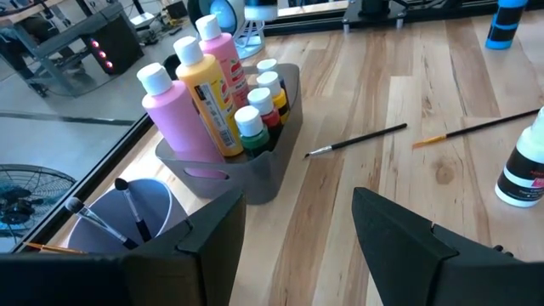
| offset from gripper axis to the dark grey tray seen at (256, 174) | 2.9 cm to the left, 6.2 cm down |
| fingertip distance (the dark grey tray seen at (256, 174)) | 18.2 cm |
